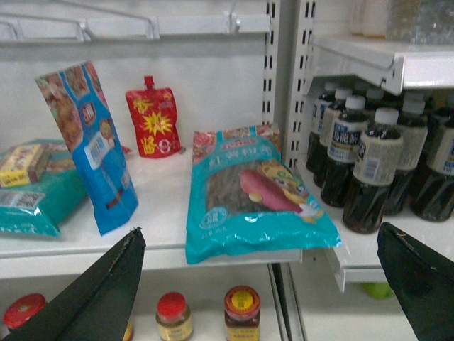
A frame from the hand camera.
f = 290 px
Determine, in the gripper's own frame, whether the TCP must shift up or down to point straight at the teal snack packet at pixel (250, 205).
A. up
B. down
B
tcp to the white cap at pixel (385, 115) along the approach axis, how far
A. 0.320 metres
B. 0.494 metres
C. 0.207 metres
A
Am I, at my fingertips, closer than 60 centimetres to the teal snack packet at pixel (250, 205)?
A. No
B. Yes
B
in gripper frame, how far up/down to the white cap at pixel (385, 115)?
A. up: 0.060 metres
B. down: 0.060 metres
B
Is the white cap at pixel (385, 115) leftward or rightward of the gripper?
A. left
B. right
B
